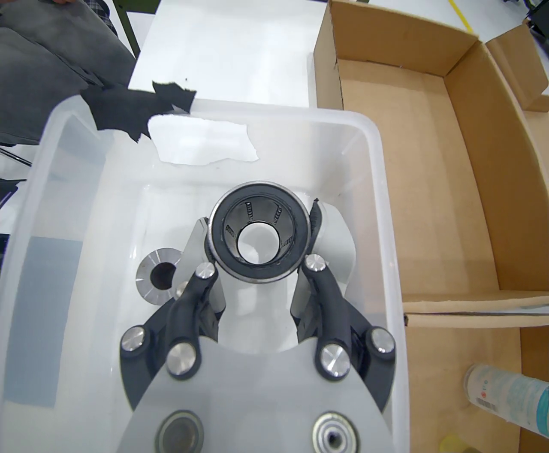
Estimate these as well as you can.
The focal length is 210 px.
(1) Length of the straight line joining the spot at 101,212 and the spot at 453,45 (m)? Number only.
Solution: 0.464
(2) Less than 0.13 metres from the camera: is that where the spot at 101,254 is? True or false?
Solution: False.
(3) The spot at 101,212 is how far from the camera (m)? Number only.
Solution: 0.191
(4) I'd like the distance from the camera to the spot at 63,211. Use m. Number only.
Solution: 0.118
